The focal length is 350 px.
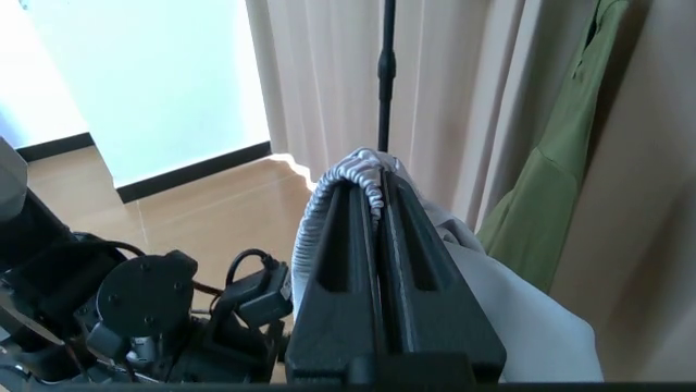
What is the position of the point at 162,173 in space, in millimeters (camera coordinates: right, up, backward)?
(-975, 116, -1855)

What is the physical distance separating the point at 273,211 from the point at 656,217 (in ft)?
4.34

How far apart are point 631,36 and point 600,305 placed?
47.0 centimetres

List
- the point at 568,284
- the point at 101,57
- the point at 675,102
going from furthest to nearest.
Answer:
the point at 101,57
the point at 568,284
the point at 675,102

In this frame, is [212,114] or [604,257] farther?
[212,114]

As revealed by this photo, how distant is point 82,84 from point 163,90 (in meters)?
0.32

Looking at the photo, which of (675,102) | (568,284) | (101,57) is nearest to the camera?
(675,102)

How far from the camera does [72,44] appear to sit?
1403 mm

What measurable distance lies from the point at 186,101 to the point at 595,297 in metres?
1.79

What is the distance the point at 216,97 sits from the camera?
181.5cm

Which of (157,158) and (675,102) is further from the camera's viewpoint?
(157,158)

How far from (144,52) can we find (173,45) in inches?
5.07

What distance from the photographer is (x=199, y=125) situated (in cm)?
184.4

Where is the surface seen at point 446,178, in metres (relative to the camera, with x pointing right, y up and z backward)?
(0.222, 0.039, -0.791)

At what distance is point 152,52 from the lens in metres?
1.56

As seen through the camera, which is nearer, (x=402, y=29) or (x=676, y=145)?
(x=676, y=145)

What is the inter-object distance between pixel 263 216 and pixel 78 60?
992mm

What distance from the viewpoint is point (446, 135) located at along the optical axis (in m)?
0.75

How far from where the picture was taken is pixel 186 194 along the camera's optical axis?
178.8cm

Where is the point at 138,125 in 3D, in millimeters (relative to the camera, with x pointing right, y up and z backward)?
(-1006, 336, -1689)

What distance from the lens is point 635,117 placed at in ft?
1.61

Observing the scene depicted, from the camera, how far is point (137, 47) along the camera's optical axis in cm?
152.4

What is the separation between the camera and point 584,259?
0.64 meters
